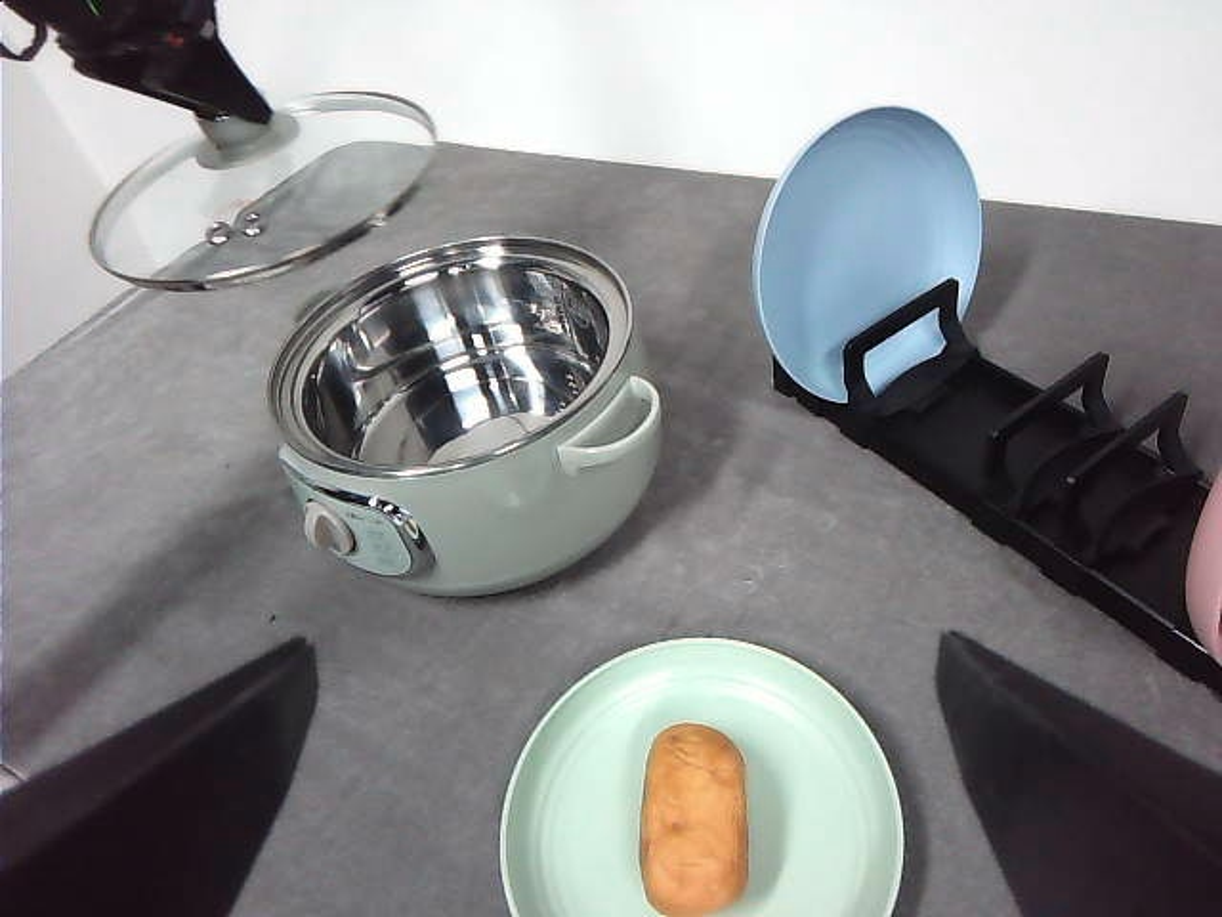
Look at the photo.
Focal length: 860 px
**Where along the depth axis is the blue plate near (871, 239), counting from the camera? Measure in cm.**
62.0 cm.

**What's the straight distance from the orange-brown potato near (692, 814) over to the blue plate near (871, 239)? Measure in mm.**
414 mm.

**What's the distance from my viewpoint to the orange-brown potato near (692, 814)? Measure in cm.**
40.5 cm.

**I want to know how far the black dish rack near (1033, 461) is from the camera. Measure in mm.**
563 mm.

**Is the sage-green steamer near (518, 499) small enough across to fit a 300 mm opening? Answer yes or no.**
Yes.

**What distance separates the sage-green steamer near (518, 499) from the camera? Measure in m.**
0.500 m.

